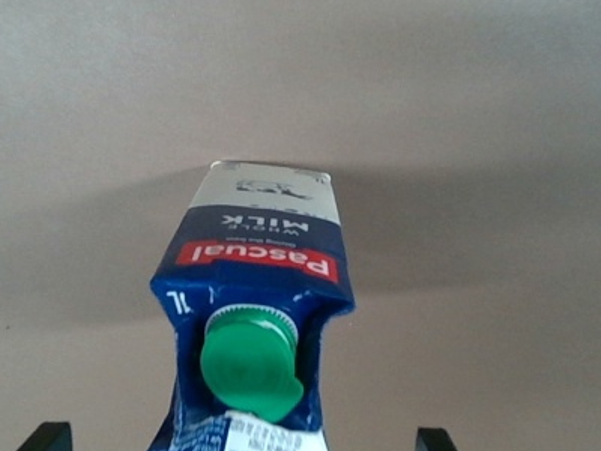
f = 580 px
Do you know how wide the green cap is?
approximately 29 mm

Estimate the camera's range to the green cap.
approximately 179 mm

